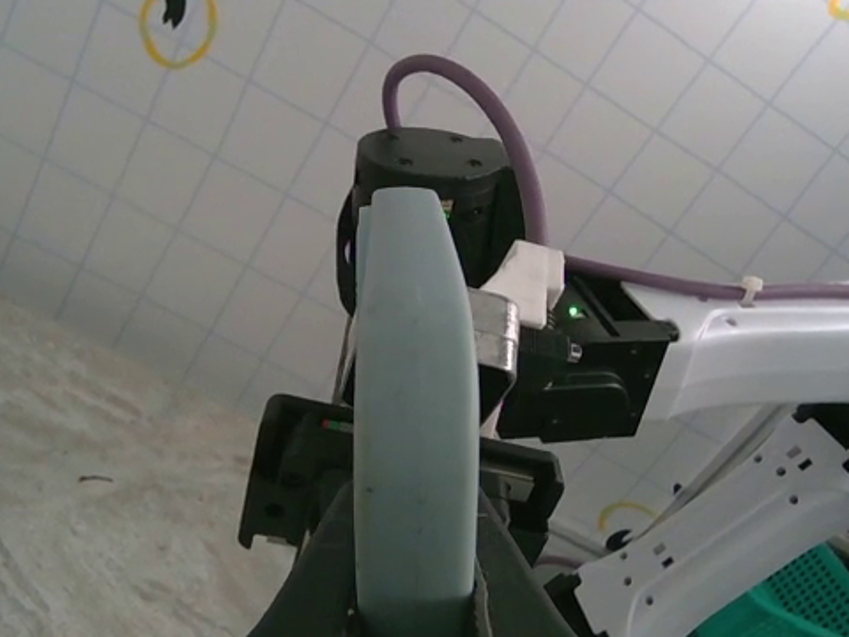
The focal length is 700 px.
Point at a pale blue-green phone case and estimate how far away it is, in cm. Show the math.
Position in the image: (411, 381)
Opposite edges: (354, 443), (478, 443)
Apparent span = 478 − 354 = 124 px
True span ≈ 1.2 cm
Depth = focal length × true span / apparent span = 700 × 1.2 / 124 = 6.8 cm
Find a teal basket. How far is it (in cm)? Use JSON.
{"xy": [809, 629], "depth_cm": 73.1}
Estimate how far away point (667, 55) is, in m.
0.637
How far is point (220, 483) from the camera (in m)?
0.598
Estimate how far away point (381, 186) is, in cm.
25.7
